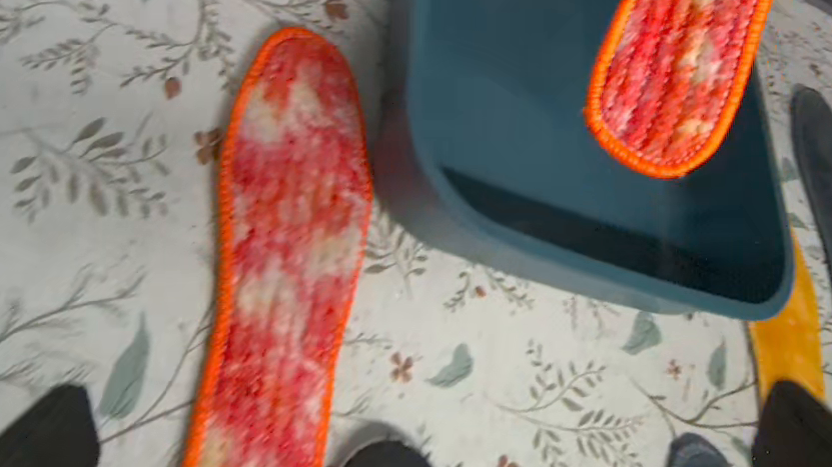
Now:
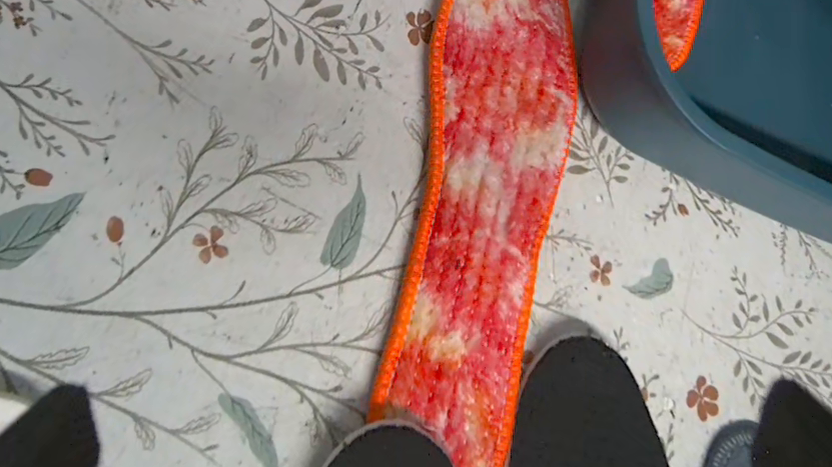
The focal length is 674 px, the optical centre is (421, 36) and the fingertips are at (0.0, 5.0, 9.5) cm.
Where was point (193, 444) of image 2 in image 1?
out of view
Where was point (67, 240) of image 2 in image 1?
out of view
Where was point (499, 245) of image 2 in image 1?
[293, 362]
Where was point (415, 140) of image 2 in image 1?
[204, 264]
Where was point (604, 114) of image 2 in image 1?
[399, 211]
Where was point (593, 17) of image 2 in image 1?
[385, 119]
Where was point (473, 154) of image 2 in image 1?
[265, 272]
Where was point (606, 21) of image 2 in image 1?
[395, 124]
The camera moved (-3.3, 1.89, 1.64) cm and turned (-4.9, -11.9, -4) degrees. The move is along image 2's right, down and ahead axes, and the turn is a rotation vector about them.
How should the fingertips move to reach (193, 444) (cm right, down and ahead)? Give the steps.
Same point in image 1: out of view, so can't triangulate
Depth by eye ≈ 22.3 cm
Right of the camera ≈ -7.6 cm
Down from the camera ≈ 12.7 cm
Offset = (right, down, depth) - fingertips = (-7.6, 12.7, 22.3) - (0.0, 5.0, 9.5) = (-7.6, 7.7, 12.8) cm
Between the fingers? no
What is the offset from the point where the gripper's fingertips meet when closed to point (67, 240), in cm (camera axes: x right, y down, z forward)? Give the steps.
Same point in image 1: out of view, so can't triangulate
Depth by eye ≈ 22.8 cm
Right of the camera ≈ -12.0 cm
Down from the camera ≈ 6.5 cm
Offset = (right, down, depth) - fingertips = (-12.0, 6.5, 22.8) - (0.0, 5.0, 9.5) = (-12.0, 1.5, 13.3) cm
Between the fingers? no
